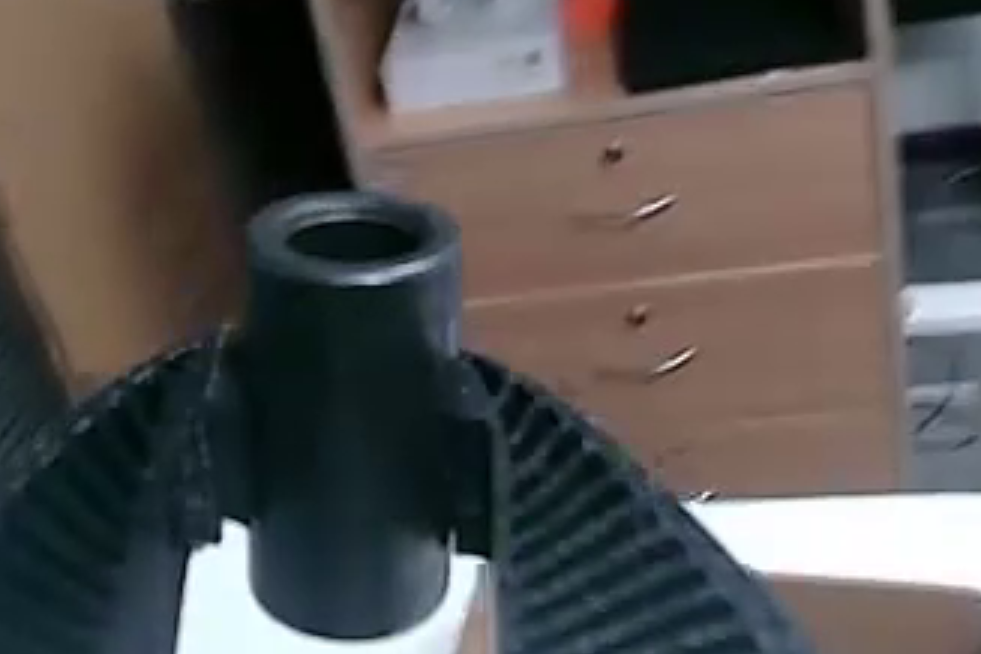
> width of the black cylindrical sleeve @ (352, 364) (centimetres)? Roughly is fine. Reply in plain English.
A grasp on the black cylindrical sleeve @ (352, 364) requires a jaw opening of about 2 centimetres.
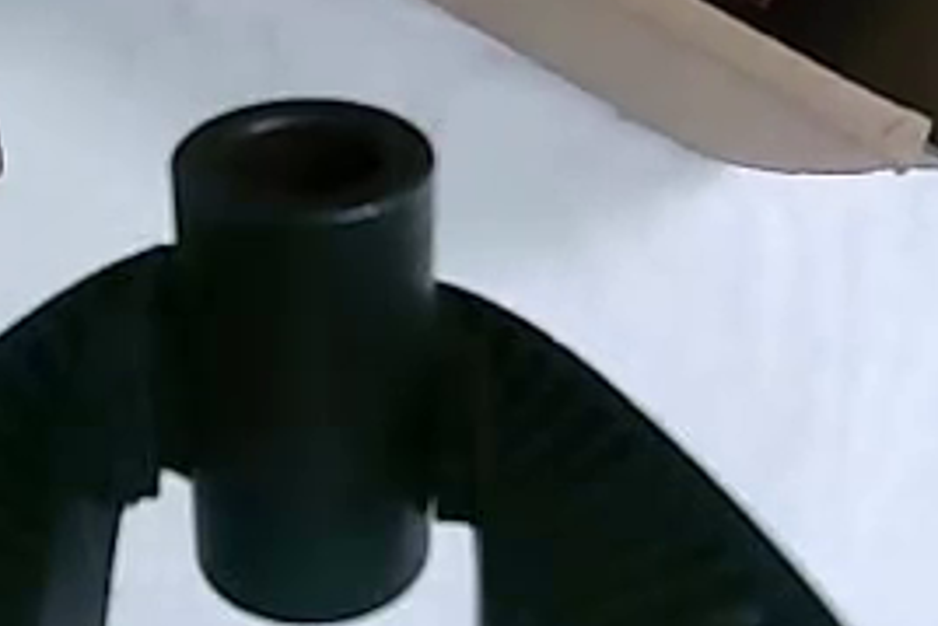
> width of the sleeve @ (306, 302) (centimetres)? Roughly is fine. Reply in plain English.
A grasp on the sleeve @ (306, 302) requires a jaw opening of about 2 centimetres.
